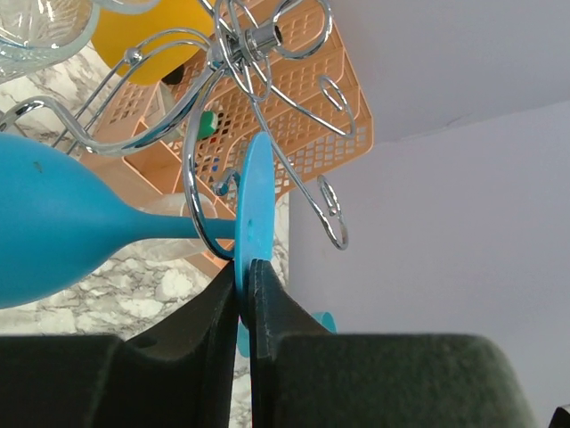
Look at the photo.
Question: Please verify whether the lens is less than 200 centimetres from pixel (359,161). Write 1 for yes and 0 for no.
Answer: 1

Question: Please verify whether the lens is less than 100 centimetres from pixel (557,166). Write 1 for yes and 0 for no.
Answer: 1

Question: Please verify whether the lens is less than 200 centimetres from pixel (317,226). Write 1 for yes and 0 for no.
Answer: 1

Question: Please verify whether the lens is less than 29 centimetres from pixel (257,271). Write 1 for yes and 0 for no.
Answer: 1

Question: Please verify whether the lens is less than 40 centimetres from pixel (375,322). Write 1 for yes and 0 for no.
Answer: 0

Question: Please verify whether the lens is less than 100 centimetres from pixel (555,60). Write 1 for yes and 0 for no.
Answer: 1

